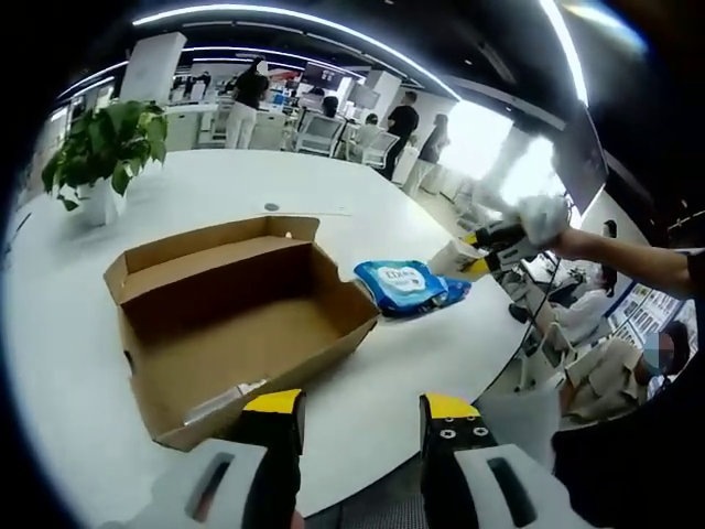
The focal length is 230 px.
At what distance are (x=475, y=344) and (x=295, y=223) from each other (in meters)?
0.44

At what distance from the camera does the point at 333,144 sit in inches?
94.70

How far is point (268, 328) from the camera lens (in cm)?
30.8

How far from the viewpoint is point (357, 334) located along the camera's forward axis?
0.28 m

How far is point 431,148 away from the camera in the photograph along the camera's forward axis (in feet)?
9.37

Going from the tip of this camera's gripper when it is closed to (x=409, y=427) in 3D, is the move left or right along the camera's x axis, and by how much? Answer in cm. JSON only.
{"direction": "right", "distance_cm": 6.7}

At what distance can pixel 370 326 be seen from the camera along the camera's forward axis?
0.30 meters

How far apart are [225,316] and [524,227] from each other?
44.3 centimetres

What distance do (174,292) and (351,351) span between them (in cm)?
25.7

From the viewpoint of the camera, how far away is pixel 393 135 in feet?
8.34

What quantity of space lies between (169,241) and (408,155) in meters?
3.51

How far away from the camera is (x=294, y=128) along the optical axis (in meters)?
2.42

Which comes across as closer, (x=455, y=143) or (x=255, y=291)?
(x=255, y=291)

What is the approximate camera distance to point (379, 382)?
318 mm

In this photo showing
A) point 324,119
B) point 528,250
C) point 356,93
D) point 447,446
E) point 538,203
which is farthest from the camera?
point 356,93

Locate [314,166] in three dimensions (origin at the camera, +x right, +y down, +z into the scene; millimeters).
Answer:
(-208, -506, 879)

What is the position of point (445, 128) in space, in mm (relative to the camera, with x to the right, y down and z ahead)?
(1203, -2306, 2666)

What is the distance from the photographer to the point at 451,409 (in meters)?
0.09

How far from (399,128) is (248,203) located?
2827 millimetres

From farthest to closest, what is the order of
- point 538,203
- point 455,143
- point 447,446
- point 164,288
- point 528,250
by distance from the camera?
1. point 455,143
2. point 528,250
3. point 538,203
4. point 164,288
5. point 447,446

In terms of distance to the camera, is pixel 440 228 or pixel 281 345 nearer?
pixel 281 345

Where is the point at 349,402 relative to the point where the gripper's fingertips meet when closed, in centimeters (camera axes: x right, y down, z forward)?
(-1.6, 10.4, 15.5)

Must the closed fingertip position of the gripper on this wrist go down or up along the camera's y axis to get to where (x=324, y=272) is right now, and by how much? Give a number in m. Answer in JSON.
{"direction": "up", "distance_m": 0.070}

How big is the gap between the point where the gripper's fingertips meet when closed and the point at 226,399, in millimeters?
174

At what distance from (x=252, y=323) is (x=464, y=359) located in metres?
0.39

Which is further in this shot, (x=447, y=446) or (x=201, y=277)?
(x=201, y=277)

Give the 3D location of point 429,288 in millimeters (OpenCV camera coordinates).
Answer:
(135, 5, 463)
